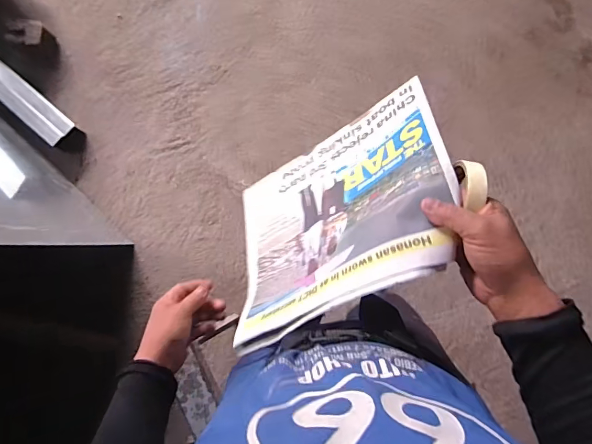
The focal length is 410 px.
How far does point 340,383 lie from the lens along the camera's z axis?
11.78 inches

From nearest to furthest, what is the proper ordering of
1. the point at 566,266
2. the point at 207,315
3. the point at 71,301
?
the point at 207,315
the point at 71,301
the point at 566,266

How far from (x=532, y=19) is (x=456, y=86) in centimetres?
36.8

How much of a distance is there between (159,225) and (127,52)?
2.237ft

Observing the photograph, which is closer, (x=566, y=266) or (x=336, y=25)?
(x=566, y=266)

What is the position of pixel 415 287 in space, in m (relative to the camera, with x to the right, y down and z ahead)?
(0.392, 0.214, 1.346)

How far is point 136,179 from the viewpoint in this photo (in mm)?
1465

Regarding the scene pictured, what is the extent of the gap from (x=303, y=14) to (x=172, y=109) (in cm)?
59.6

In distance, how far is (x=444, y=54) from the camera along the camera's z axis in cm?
148.4

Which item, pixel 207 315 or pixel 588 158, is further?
pixel 588 158

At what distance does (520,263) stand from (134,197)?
134.2 cm

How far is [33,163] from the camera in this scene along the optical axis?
4.743 feet

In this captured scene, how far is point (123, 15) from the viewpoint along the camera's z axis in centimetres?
158.3

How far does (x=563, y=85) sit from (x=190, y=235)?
1402mm

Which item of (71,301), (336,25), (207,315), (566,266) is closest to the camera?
(207,315)

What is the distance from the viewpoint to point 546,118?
4.633 feet

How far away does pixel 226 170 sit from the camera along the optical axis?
1.447 metres

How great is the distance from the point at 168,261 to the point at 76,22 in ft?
3.306

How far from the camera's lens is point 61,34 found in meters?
1.580

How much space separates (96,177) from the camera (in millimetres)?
1480

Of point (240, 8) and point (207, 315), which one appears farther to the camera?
point (240, 8)

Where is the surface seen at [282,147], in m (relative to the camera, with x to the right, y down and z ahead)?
(-0.048, -0.260, 1.431)

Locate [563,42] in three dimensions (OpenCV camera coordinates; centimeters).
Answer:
(94.5, -63.6, 145.2)
